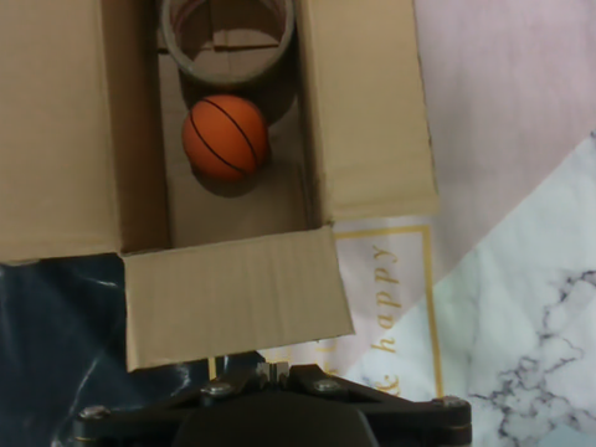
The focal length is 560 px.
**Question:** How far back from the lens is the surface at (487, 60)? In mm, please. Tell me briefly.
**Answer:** Along the camera's viewing axis, the surface at (487, 60) is 436 mm out.

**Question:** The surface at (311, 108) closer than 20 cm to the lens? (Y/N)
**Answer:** N

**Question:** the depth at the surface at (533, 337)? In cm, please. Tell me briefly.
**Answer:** The surface at (533, 337) appears at a camera distance of 42.5 cm.

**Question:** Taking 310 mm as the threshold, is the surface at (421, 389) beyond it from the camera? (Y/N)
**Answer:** Y

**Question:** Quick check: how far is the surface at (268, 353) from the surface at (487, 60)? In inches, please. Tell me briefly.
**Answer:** Between the surface at (268, 353) and the surface at (487, 60), the distance is 11.0 in.

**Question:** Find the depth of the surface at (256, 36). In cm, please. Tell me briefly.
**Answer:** In this image, the depth of the surface at (256, 36) is roughly 42.1 cm.

